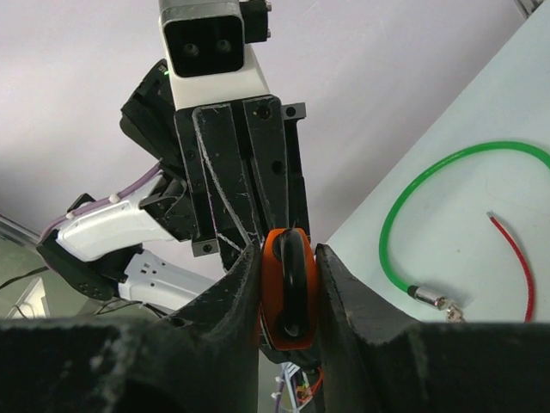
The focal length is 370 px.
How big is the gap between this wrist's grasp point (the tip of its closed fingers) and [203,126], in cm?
9.4

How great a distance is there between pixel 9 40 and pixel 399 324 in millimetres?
809

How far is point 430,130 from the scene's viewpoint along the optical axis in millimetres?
742

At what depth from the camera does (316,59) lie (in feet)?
2.414

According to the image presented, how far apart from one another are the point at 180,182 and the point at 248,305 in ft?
0.856

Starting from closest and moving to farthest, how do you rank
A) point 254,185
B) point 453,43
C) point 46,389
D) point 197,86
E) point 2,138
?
point 46,389
point 254,185
point 197,86
point 2,138
point 453,43

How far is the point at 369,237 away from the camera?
69.1cm

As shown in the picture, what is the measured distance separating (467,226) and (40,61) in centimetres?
76.1

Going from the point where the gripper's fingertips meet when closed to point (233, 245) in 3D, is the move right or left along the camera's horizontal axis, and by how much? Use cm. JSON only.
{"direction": "left", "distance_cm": 3.2}

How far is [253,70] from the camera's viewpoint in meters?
0.226

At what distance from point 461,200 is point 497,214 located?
0.071 metres

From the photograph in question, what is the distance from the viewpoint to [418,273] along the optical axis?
544 mm

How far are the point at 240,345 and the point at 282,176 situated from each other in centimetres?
13.5

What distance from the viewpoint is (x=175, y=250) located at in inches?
32.89

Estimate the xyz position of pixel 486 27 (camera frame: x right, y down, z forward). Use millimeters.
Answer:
(453, -381, 763)

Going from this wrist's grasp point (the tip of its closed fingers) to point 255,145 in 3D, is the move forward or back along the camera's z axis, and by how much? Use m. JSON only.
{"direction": "forward", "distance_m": 0.055}

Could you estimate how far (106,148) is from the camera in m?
0.735

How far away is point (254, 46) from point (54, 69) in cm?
36.2

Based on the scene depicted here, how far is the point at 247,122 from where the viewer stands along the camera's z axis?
0.679 feet

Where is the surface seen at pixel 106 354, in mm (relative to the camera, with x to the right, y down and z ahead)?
(-15, 13, 33)

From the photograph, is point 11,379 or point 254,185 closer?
point 11,379

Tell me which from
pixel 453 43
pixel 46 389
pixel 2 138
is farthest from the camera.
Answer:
pixel 453 43

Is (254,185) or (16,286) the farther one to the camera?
(16,286)

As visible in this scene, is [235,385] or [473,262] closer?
[235,385]

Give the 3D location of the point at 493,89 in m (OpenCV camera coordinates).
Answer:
(0.402, -0.214, 0.656)

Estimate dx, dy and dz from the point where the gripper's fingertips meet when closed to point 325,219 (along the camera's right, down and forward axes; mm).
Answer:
(112, 14, 717)

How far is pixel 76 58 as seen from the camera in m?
0.673
